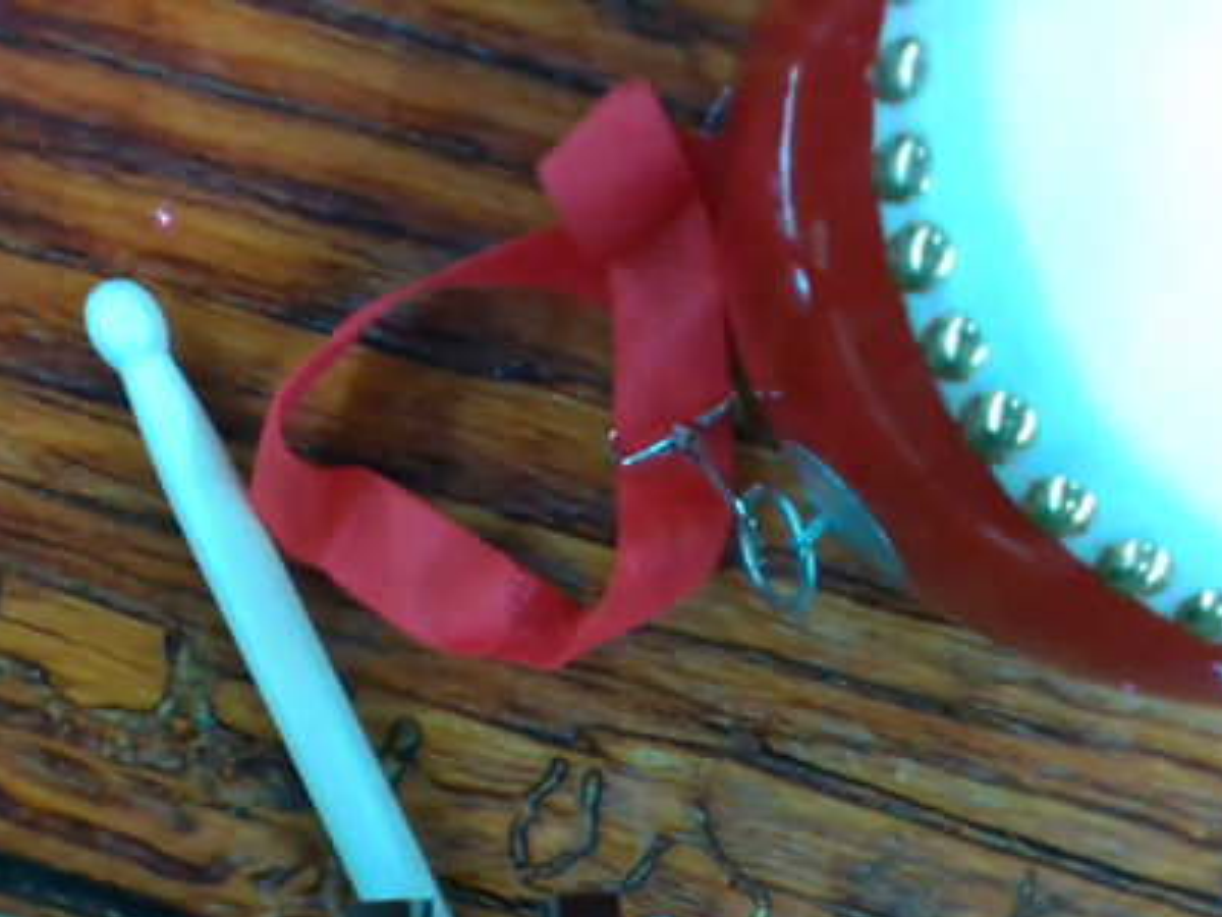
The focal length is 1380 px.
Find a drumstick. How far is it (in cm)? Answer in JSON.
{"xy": [279, 643], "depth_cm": 28.4}
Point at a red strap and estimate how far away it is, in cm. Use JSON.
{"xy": [624, 258], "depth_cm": 26.7}
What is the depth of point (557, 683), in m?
0.30
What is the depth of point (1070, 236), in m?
0.18
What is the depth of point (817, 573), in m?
0.30
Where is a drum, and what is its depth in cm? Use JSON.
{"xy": [1086, 224], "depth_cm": 18.2}
